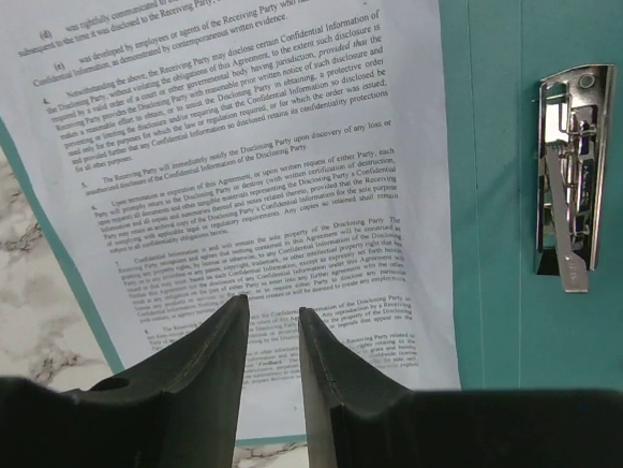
Query: How close are the fingertips to the silver metal clip, distance-wise (cm)? Roughly is fine. Spell it out.
Result: seventeen centimetres
